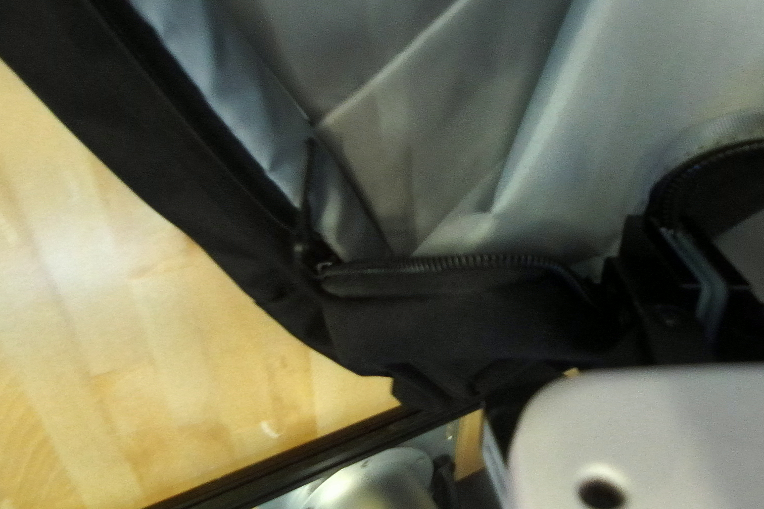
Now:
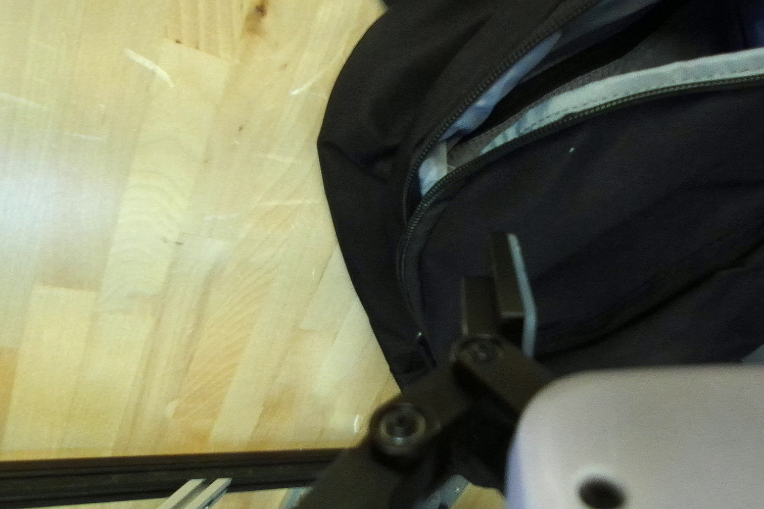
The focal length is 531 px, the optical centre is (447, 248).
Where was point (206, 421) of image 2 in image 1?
[69, 499]
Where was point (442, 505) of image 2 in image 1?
[439, 457]
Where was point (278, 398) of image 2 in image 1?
[139, 446]
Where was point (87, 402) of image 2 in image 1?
out of view
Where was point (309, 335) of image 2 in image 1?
[116, 375]
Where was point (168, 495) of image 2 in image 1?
out of view
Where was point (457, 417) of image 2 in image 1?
on the gripper
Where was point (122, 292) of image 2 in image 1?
out of view
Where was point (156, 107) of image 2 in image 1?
out of view
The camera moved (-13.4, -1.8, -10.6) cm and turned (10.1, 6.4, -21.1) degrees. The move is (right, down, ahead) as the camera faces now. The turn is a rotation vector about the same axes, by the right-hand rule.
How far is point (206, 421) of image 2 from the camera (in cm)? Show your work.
Match in image 1: (69, 499)
Lens distortion: small
With the camera's turn undone = (69, 499) rotated by (-10.1, -6.4, 21.1) degrees = (-167, 454)
Parallax in x = -167 - 206 = -373 px
Pixels from centre = -167 - 447 = -614 px
Depth = (focal length · move right - pixels from centre · move ahead) / parallax = (531 · (-13.4) - (-614) · (-10.6)) / (-373) = (-7115.4 - 6508.4) / (-373) = -13623.8 / (-373) = 36.5 cm
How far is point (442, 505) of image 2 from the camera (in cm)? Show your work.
Match in image 1: (439, 457)
Lens distortion: small
With the camera's turn undone = (439, 457) rotated by (-10.1, -6.4, 21.1) degrees = (276, 546)
Parallax in x = 276 - 442 = -166 px
Pixels from centre = 276 - 447 = -171 px
Depth = (focal length · move right - pixels from centre · move ahead) / parallax = (531 · (-13.4) - (-171) · (-10.6)) / (-166) = (-7115.4 - 1812.6) / (-166) = -8928 / (-166) = 53.8 cm
